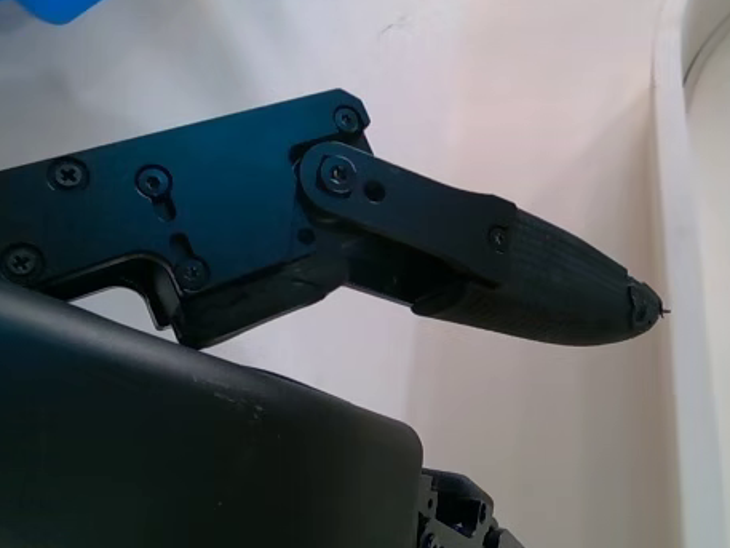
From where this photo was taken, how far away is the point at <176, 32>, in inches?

Approx. 10.5 inches

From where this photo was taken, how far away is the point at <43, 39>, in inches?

Approx. 8.5 inches

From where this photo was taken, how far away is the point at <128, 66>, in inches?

Approx. 9.6 inches

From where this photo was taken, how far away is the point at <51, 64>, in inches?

Approx. 8.6 inches

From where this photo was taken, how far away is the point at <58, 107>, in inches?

Approx. 8.6 inches

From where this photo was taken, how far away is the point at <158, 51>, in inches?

Approx. 10.2 inches

